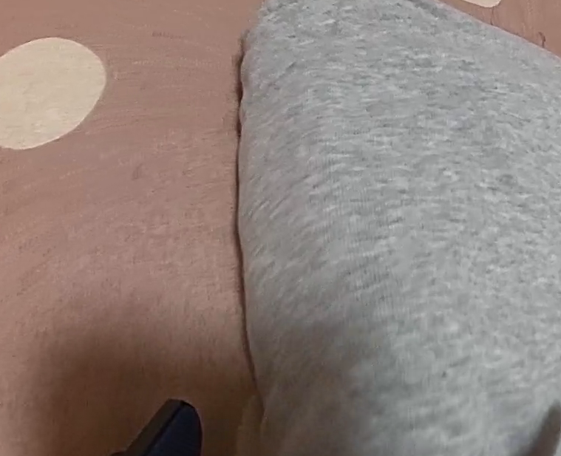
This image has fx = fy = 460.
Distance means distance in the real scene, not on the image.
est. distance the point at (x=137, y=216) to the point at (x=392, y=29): 113 millimetres.
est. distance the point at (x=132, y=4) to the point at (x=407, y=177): 189 millimetres.
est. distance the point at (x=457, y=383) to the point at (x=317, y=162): 67 millimetres.
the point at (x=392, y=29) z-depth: 156 millimetres.
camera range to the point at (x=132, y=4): 216 millimetres.
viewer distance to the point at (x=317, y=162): 121 millimetres.
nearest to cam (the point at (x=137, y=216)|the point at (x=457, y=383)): The point at (x=457, y=383).
